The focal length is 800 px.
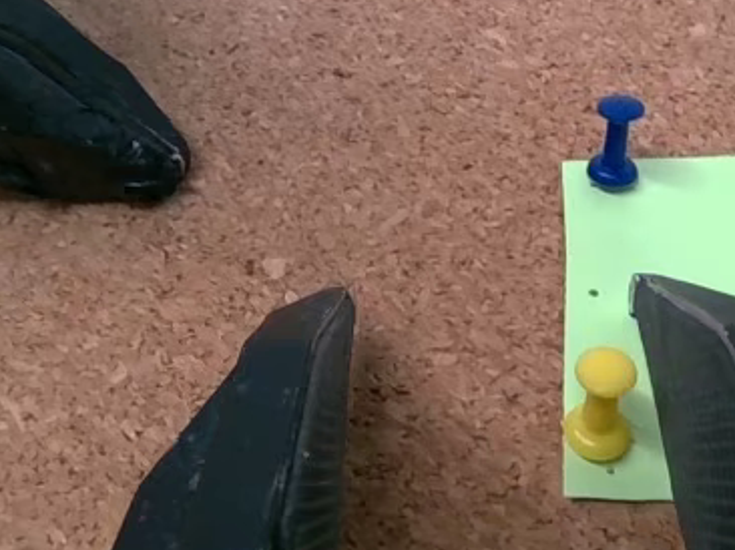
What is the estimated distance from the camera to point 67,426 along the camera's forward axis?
0.370 ft

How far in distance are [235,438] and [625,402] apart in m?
0.050

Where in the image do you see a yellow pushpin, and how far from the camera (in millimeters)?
[601, 402], 90 millimeters

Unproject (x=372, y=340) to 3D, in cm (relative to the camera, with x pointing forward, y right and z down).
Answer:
(11.2, 0.1, 0.9)

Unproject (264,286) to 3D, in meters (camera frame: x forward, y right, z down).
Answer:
(0.121, -0.015, 0.002)

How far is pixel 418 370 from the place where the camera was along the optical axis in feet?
0.353

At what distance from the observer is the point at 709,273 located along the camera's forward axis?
0.107 m

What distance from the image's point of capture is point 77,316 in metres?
0.124

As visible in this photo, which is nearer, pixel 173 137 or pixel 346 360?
pixel 346 360

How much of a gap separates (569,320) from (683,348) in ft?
0.058

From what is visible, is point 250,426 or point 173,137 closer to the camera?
point 250,426

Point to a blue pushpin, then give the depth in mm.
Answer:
(613, 137), 113 mm

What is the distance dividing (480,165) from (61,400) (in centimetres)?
7.1

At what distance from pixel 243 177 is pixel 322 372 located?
5.5cm

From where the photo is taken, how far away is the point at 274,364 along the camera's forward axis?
8.8 cm

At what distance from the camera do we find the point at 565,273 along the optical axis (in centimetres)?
11.2

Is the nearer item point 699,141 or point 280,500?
point 280,500

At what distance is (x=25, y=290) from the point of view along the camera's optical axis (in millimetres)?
129

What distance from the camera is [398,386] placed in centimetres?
10.7
